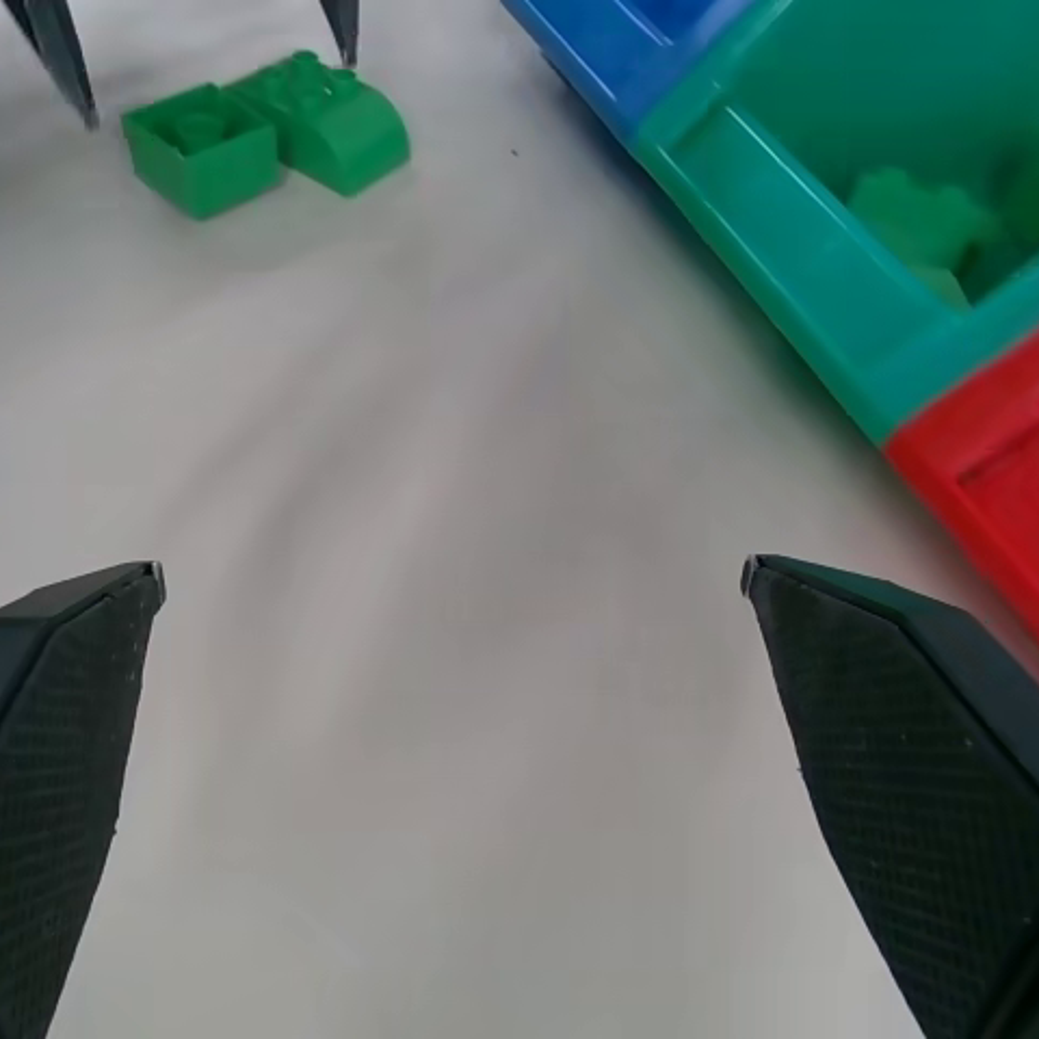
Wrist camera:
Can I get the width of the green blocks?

4.2cm

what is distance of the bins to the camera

18.9cm

